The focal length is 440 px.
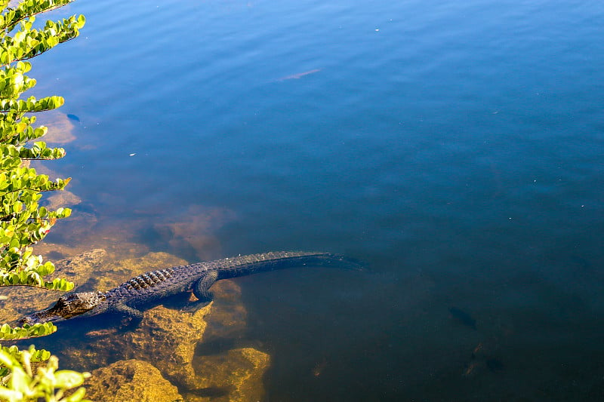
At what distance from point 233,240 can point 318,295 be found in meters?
2.21

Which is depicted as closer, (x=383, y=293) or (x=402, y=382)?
(x=402, y=382)

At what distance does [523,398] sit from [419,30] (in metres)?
12.7

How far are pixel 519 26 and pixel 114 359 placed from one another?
14710 millimetres

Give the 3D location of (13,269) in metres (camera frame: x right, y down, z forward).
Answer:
(-2.04, 0.49, 3.10)

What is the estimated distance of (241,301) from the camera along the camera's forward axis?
23.7 ft

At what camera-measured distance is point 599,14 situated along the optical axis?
46.5 ft

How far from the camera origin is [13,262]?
3.10 meters

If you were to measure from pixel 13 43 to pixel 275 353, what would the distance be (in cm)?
467

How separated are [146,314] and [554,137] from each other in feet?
27.9

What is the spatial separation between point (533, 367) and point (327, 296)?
294 cm

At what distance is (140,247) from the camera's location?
8.55 m

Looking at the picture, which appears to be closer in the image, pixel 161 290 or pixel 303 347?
pixel 303 347

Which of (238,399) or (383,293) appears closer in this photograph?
(238,399)

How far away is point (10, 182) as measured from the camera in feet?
9.75

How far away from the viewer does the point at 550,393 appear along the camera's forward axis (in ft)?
16.4

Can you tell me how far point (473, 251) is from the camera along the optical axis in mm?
7070

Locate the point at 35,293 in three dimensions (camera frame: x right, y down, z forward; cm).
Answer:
(-472, 163, 775)

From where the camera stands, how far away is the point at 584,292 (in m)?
6.09

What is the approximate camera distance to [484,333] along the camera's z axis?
583 cm

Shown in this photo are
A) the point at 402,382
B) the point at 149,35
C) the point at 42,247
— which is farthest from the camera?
the point at 149,35

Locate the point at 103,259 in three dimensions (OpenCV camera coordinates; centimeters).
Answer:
(-378, 111, 834)

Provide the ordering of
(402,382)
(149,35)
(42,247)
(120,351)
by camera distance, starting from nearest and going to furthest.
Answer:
(402,382)
(120,351)
(42,247)
(149,35)
